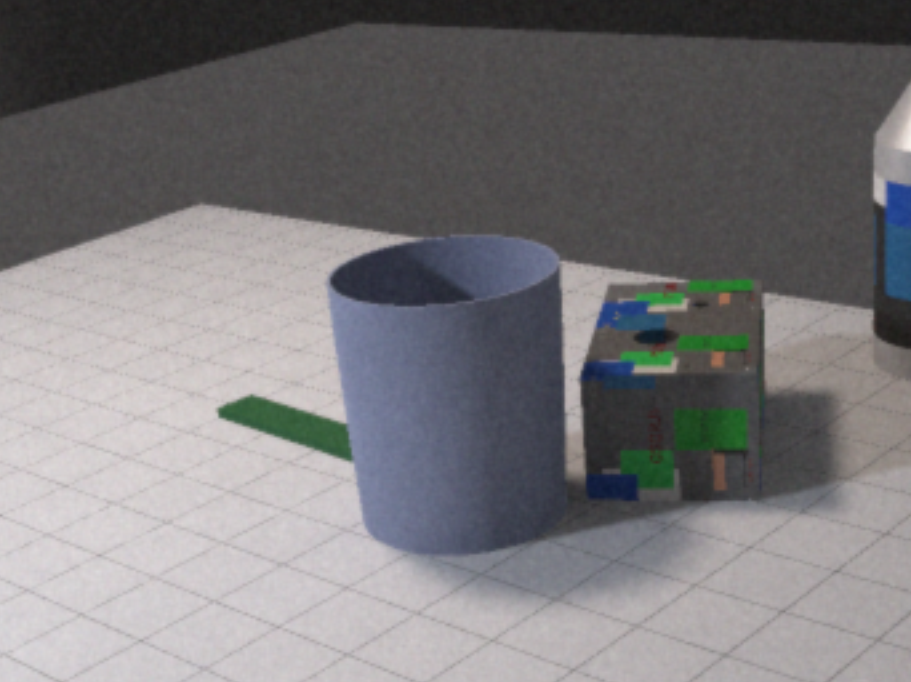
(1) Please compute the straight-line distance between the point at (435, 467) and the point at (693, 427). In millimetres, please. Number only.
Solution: 109
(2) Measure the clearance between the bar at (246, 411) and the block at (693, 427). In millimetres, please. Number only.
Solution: 85
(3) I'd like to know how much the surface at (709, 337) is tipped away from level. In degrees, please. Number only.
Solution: 0
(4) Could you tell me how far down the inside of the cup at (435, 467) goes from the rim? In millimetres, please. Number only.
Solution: 102
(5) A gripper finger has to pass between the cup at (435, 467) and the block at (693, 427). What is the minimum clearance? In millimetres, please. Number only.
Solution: 6
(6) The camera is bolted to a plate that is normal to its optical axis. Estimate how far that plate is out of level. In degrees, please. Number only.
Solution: 71
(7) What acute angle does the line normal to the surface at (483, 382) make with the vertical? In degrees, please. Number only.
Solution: 88
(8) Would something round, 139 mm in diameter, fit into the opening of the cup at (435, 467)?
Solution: No.
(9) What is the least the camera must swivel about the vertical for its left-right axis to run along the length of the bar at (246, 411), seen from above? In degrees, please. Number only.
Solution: 44
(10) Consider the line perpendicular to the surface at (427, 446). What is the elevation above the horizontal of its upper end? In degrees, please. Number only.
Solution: 2
